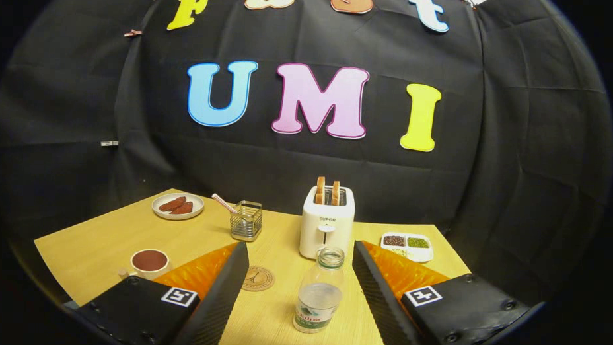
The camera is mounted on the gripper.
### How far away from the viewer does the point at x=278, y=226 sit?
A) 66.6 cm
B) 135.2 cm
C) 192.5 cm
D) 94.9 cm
A

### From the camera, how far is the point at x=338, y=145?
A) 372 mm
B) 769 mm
B

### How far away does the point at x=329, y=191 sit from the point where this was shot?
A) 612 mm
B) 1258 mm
A

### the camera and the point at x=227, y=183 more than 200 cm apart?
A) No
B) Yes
A

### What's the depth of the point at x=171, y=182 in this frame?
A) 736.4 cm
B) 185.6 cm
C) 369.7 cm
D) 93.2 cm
D

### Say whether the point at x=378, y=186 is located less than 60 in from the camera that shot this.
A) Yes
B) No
A

